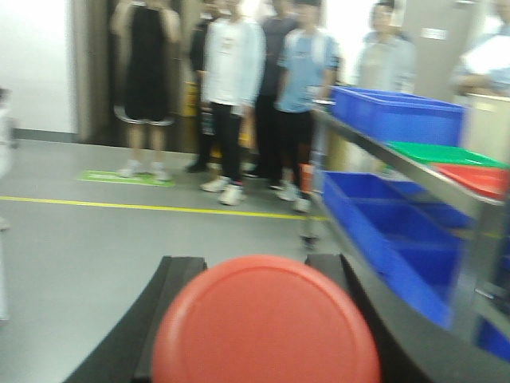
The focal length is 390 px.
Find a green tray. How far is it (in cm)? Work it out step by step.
Pixel: (415, 153)
Opposite edges: (396, 151), (494, 160)
Span in pixels = √((494 − 396)² + (160 − 151)²) = 98 px
Actual span ≈ 32.9 cm
Distance = focal length × actual span ÷ span in pixels = 390 × 32.9 ÷ 98 = 130.9 cm
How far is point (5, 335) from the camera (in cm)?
155.3
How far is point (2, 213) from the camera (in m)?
2.568
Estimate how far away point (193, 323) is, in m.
0.074
